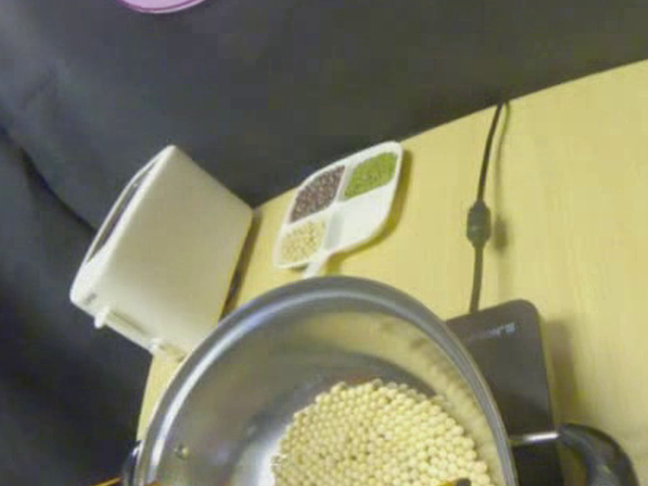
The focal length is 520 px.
[request] Which is closer to the camera if you compare pixel 275,183 and pixel 167,266? Reply in plain English.
[reply] Pixel 167,266, I think.
[request] Tell me how far into the scene pixel 200,170 sits, measured from the camera. (in inches) Round it. Reply in plain English.
[reply] Approximately 23 inches.
[request] Which of pixel 321,405 and pixel 205,194 is at the front, depth-wise? Reply in plain English.
[reply] Going with pixel 321,405.
[request] Estimate how far from the lens pixel 443,453 is. (in inches) Round it. Reply in plain English.
[reply] 9 inches.
[request] what's the real distance pixel 205,194 to pixel 321,405
(in inches) Round it. Reply in plain English.
[reply] Best guess: 14 inches.
